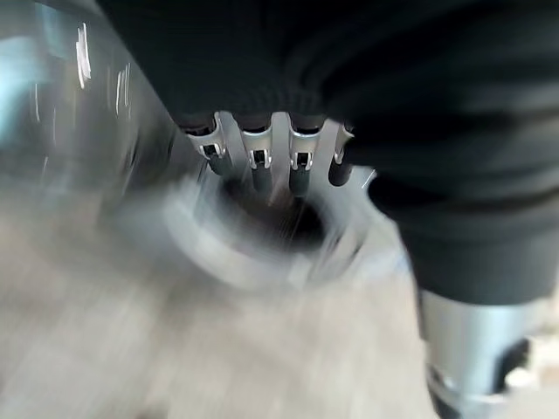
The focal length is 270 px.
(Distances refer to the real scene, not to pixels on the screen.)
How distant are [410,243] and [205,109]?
6.3 centimetres

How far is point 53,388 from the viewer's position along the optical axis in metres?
0.559

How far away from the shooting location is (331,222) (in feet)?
1.897

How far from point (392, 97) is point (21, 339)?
0.796 meters

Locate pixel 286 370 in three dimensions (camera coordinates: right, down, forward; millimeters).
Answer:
(4, 516, 973)

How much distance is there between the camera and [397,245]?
0.570 m

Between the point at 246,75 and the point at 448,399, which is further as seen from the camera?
the point at 448,399

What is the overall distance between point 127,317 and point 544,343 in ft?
2.657

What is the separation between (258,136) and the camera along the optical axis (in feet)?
0.551

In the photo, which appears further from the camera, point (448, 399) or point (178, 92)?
point (448, 399)

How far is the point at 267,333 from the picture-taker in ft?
3.213

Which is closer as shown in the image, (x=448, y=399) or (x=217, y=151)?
(x=448, y=399)

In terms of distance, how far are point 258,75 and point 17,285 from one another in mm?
792

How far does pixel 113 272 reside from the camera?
0.721m

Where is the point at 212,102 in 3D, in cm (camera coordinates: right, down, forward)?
(-1.8, -3.0, 6.8)

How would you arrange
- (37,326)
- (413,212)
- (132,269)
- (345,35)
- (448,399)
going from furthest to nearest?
(132,269), (37,326), (448,399), (413,212), (345,35)

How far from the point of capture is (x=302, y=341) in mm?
1081

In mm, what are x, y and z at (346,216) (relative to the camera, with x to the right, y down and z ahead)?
(124, -17, 557)

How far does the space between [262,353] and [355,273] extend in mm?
488

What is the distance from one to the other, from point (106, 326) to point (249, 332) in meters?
0.424

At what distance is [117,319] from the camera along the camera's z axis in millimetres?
686

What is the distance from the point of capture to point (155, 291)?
773 millimetres

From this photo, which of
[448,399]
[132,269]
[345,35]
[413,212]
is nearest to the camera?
[345,35]
